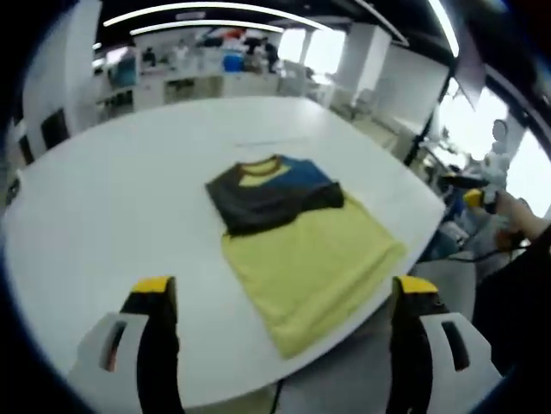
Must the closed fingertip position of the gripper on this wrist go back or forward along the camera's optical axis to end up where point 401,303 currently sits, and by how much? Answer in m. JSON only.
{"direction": "back", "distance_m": 0.051}

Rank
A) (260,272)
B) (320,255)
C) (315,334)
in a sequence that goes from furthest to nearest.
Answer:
(320,255) → (260,272) → (315,334)

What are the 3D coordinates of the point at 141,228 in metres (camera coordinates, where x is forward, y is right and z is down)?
(0.290, -0.286, 0.053)

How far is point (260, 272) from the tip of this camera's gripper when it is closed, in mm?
181

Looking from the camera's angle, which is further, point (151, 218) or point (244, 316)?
point (151, 218)

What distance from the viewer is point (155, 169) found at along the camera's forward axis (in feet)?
1.357

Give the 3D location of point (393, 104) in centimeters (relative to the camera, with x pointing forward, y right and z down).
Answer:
(358.2, 283.8, -250.4)

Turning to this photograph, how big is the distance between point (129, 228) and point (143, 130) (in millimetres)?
506

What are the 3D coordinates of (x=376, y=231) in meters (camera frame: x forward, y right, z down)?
(0.412, 0.235, 0.072)

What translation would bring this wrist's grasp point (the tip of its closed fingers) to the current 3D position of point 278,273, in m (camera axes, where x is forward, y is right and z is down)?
(0.170, -0.004, 0.069)

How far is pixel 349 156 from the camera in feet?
2.185

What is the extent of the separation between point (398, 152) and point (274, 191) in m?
2.390

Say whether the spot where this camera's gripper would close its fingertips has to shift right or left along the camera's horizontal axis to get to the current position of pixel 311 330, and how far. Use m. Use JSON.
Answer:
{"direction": "right", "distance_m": 0.048}

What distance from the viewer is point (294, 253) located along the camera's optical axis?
0.329 meters

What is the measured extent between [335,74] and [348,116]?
1486 mm

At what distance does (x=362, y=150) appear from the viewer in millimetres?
742

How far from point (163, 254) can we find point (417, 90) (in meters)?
5.199

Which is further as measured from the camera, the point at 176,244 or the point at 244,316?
the point at 176,244

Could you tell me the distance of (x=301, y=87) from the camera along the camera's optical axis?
2.048 meters

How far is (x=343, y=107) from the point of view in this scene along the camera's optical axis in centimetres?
351.6

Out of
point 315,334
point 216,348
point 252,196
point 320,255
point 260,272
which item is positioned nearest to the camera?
point 216,348

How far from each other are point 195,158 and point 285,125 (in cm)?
43.0

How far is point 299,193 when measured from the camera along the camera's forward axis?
0.443m

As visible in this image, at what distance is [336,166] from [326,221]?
0.842 feet

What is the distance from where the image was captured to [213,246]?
311 mm

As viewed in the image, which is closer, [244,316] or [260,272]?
[244,316]

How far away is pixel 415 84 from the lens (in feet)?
9.411
